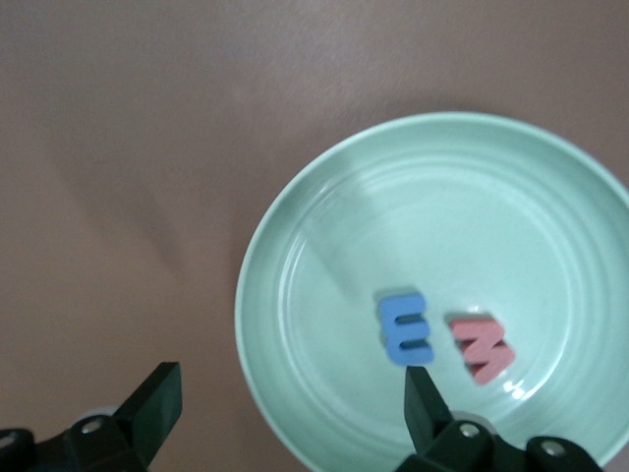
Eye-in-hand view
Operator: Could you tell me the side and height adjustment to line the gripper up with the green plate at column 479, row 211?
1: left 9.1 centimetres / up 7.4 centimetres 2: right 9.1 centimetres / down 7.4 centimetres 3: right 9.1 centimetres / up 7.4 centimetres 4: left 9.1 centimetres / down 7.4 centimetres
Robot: 3
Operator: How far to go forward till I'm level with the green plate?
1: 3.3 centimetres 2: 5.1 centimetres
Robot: 1
